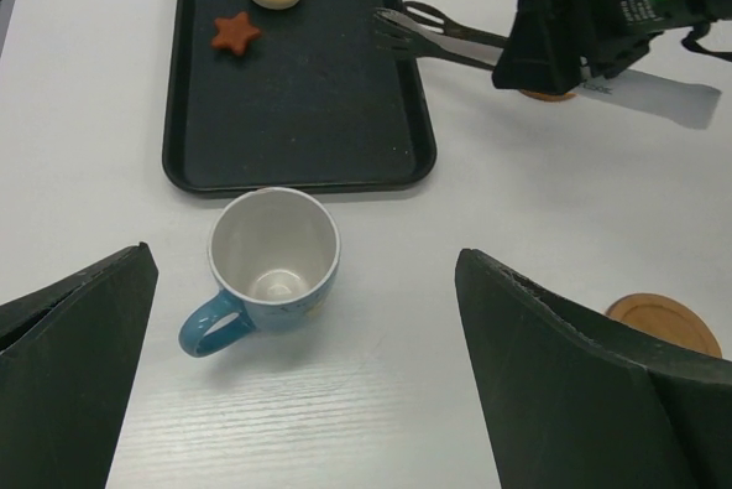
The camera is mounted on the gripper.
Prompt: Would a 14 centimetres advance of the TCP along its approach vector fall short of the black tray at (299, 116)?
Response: Yes.

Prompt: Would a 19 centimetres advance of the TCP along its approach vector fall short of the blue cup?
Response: No.

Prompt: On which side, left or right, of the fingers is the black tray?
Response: left

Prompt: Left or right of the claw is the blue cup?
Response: left

